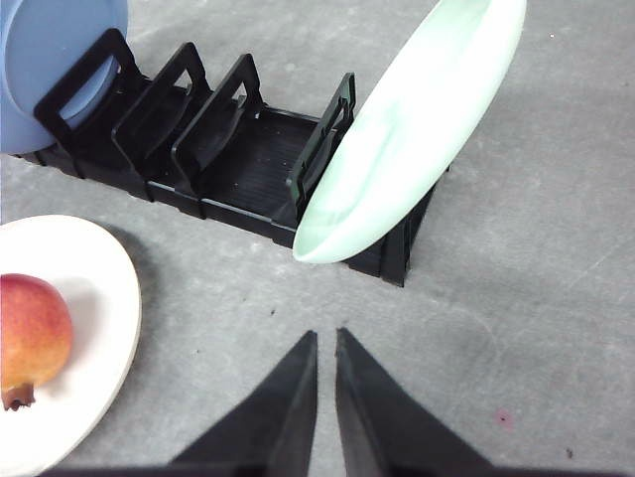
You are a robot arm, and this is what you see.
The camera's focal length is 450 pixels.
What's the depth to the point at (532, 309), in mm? Roughly 292 mm.
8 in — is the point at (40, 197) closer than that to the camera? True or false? False.
